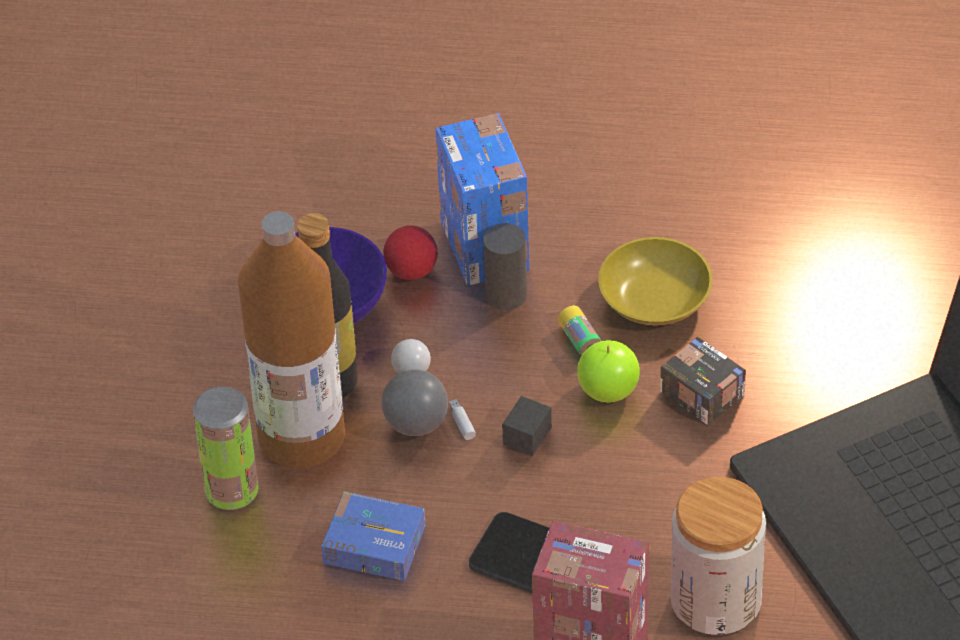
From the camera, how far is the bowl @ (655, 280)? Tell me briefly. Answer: About 3.45m from the camera.
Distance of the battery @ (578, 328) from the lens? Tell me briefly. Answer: 3.39m, roughly.
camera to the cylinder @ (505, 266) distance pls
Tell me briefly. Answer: About 3.39m.
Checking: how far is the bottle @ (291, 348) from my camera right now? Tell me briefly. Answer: Around 3.17m.
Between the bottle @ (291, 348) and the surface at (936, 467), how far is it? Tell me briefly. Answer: roughly 0.65m
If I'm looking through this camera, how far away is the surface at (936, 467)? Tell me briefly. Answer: 3.27m from the camera.
